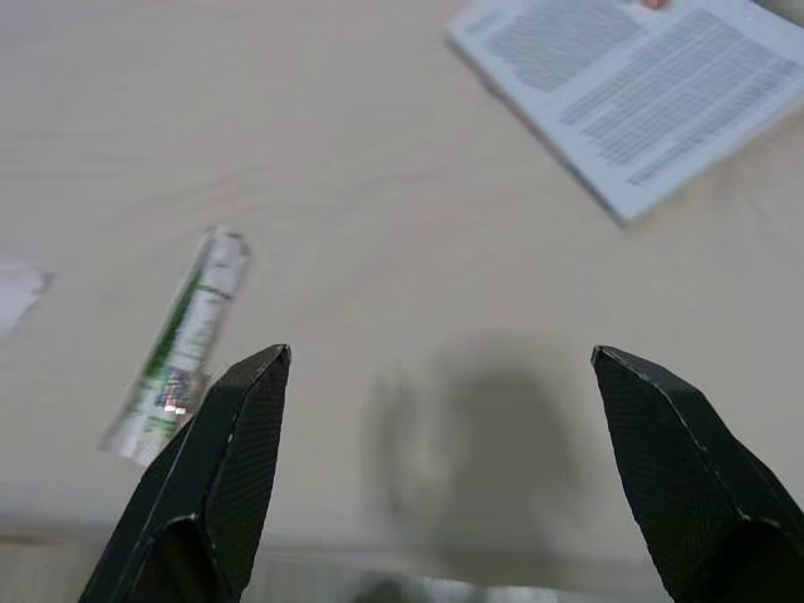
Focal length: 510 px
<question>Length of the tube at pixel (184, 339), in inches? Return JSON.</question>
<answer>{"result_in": 5.6}</answer>
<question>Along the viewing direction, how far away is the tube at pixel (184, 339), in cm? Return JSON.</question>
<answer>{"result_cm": 30.0}</answer>
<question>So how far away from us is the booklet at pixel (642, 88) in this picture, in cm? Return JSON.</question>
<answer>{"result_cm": 29.9}</answer>
